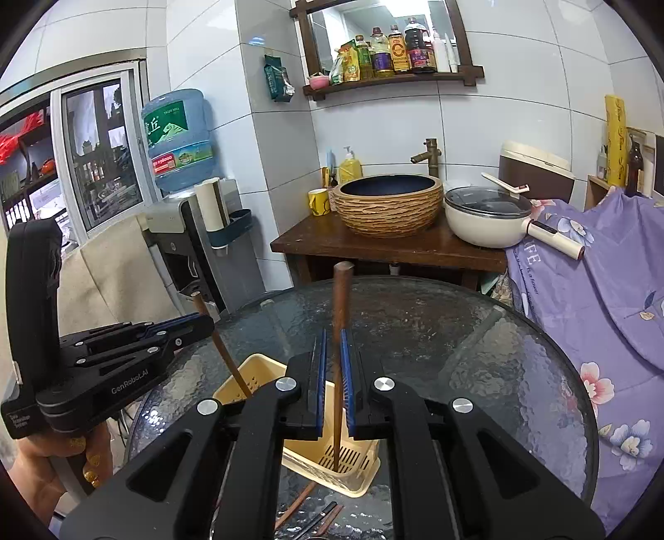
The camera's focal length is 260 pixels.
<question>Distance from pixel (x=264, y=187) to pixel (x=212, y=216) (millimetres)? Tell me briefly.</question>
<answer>Estimated: 227 mm.</answer>
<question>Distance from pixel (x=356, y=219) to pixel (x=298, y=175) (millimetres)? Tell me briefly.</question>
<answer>Estimated: 416 mm.</answer>
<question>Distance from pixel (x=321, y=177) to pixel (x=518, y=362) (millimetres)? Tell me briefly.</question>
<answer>Estimated: 1114 mm.</answer>
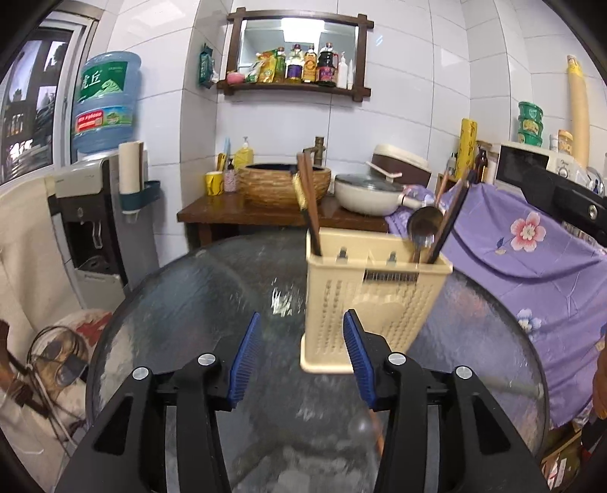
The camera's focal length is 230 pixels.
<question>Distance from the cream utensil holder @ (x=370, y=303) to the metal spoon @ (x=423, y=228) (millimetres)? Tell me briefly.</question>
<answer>Estimated: 101 mm.</answer>
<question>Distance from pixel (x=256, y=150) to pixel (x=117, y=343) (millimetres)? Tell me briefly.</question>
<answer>Estimated: 1099 mm.</answer>
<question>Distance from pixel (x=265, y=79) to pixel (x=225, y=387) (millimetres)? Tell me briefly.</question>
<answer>Estimated: 1200 mm.</answer>
